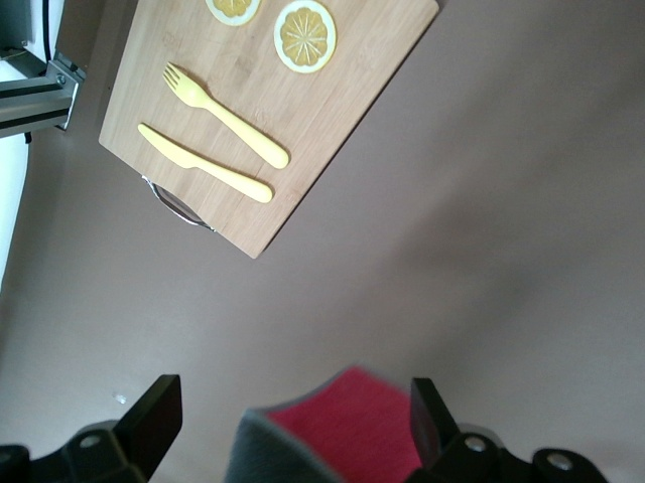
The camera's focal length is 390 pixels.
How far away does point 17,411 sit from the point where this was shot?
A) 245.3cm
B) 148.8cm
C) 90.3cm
C
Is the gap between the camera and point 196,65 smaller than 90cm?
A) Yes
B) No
A
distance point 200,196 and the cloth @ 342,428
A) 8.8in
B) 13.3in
B
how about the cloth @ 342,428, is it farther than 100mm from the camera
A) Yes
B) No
A
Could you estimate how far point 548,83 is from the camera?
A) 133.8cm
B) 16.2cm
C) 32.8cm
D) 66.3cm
C
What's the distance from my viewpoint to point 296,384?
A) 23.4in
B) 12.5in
A
